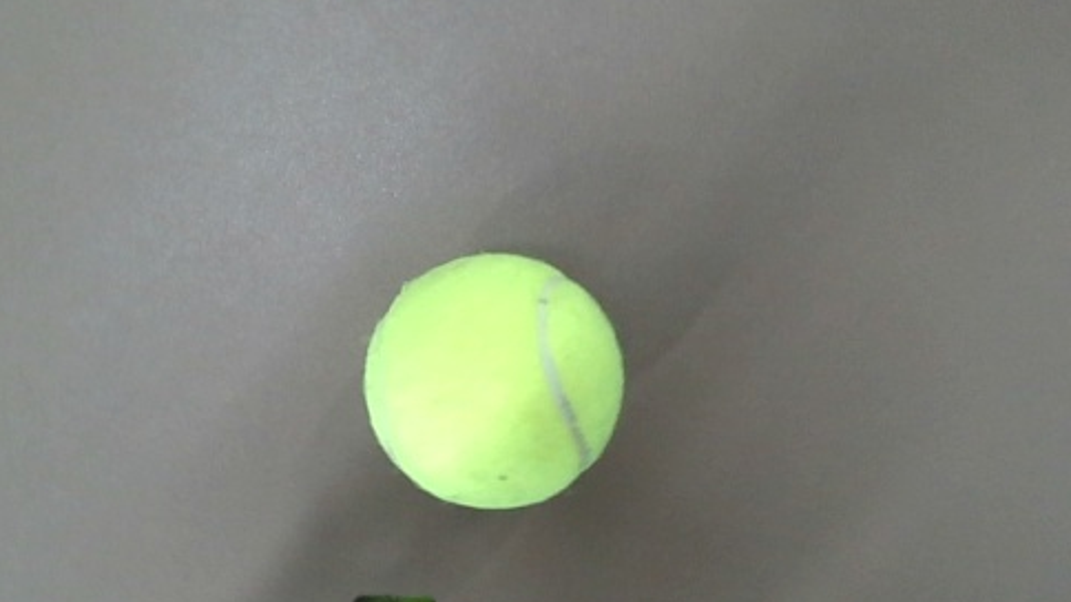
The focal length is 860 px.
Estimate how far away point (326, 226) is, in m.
0.246
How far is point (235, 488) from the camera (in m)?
0.253
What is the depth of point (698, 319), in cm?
25.2
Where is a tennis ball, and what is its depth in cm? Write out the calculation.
Position in the image: (494, 372)
Endpoints: (389, 310), (599, 454)
Apparent size = √((599 - 389)² + (454 - 310)²) = 255 px
Actual size ≈ 6.3 cm
Distance = focal length × actual size / apparent size = 860 × 6.3 / 255 = 21.2 cm
